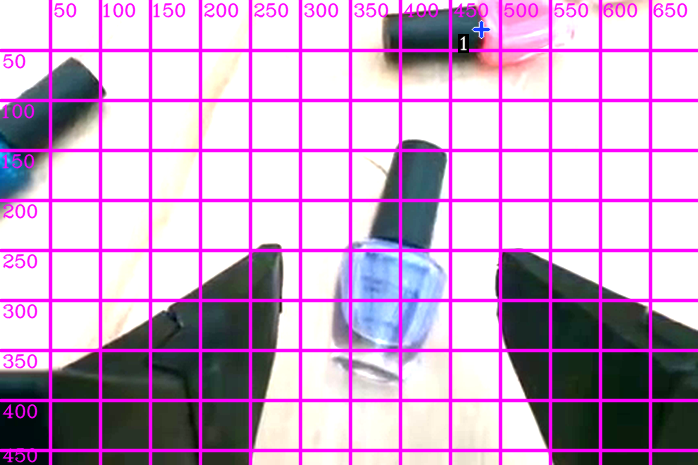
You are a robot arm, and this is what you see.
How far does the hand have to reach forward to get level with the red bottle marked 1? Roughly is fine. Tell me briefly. 8 cm along the approach axis.
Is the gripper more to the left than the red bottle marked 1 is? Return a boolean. true
